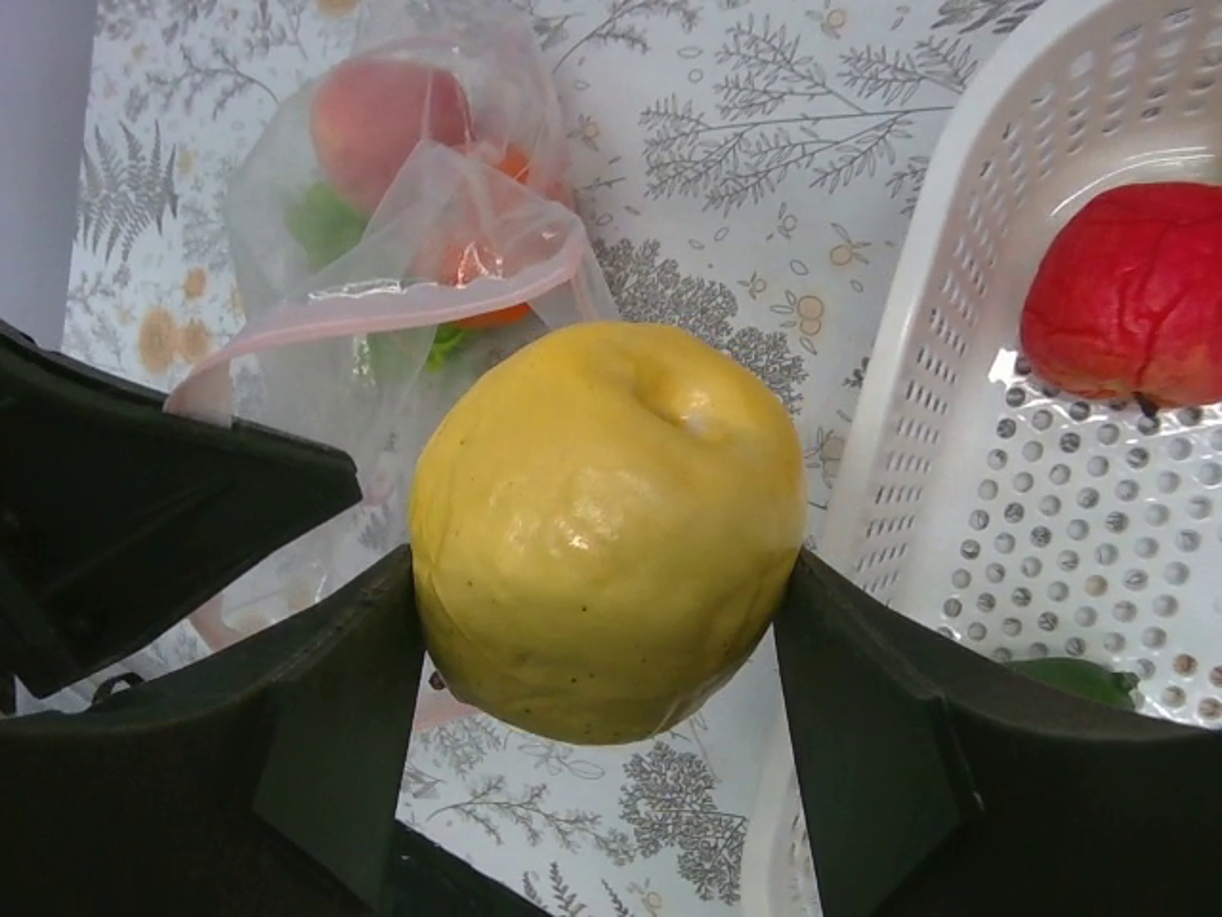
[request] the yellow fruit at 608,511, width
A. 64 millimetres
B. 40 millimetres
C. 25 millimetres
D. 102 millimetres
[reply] A
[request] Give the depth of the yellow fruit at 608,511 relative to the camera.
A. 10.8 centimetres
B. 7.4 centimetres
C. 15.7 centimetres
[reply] A
